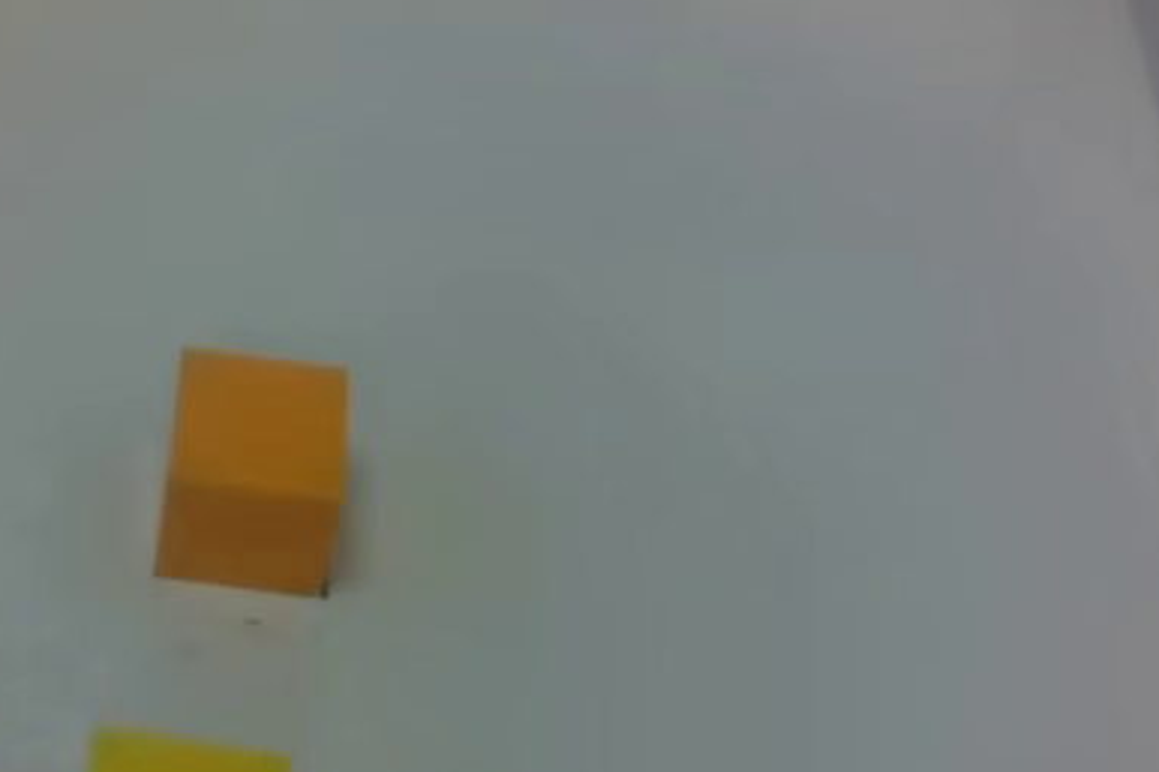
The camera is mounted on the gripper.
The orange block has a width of 1.6 in.
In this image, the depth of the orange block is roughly 16.4 in.
